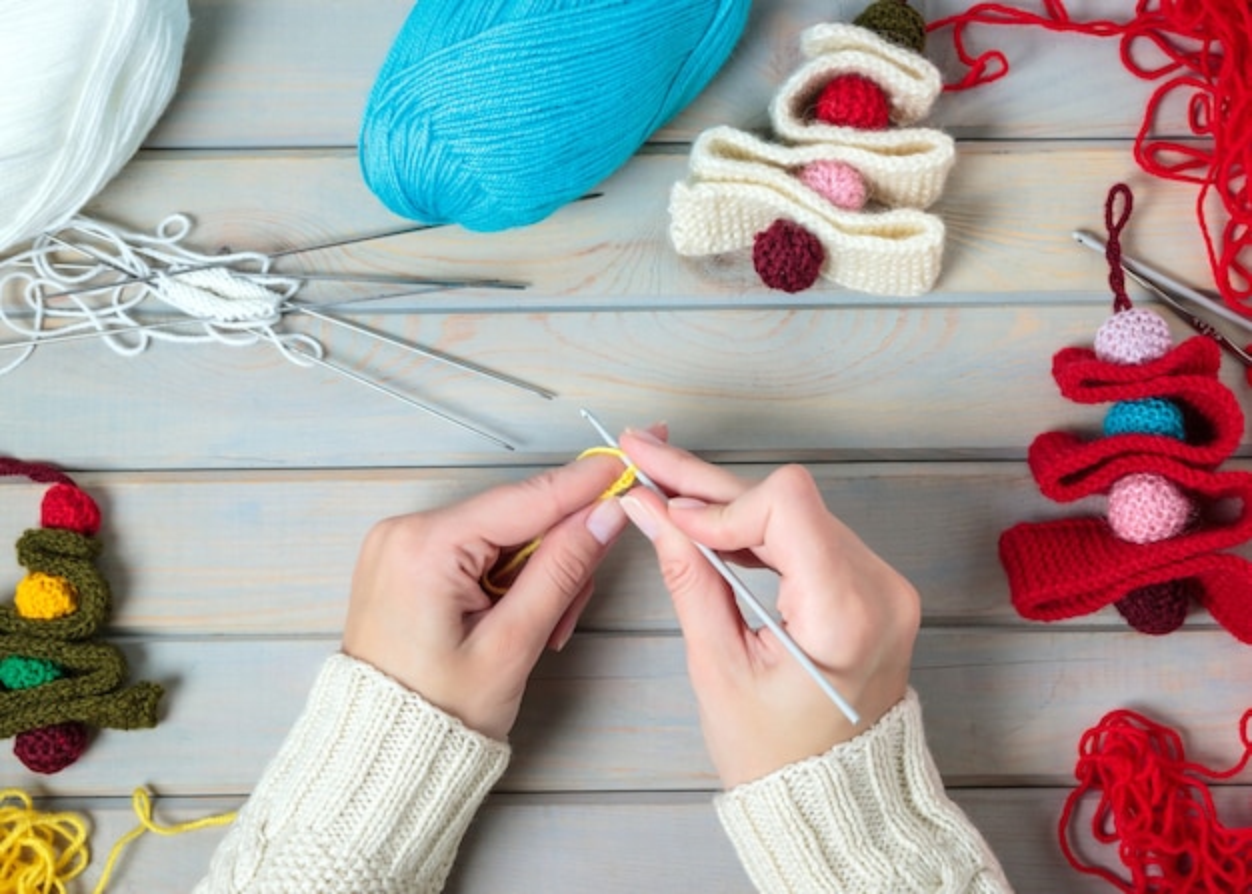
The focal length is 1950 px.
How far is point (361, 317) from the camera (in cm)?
75.2
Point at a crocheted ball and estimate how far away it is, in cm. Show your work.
Pixel: (1147, 509)
Edge pixels: (1109, 505), (1193, 513)
Span in the image = √((1193 - 1109)² + (513 - 505)²) = 84 px
True span ≈ 3.1 cm
Distance = focal length × true span / span in the image = 1950 × 3.1 / 84 = 72.0 cm
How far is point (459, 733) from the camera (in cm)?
68.2
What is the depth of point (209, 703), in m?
0.744
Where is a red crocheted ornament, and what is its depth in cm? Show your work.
Pixel: (855, 105)
Edge pixels: (819, 97), (891, 111)
Span in the image = √((891 - 819)² + (111 - 97)²) = 73 px
True span ≈ 2.7 cm
Distance = focal length × true span / span in the image = 1950 × 2.7 / 73 = 72.1 cm
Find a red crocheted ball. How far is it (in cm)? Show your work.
Pixel: (1159, 607)
Edge pixels: (1123, 617), (1195, 593)
Span in the image = √((1195 - 1123)² + (617 - 593)²) = 76 px
True span ≈ 2.8 cm
Distance = focal length × true span / span in the image = 1950 × 2.8 / 76 = 71.8 cm
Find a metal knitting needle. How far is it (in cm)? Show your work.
Pixel: (289, 253)
Edge pixels: (49, 297), (601, 193)
Span in the image = √((601 - 49)² + (297 - 193)²) = 562 px
True span ≈ 21.7 cm
Distance = focal length × true span / span in the image = 1950 × 21.7 / 562 = 75.3 cm
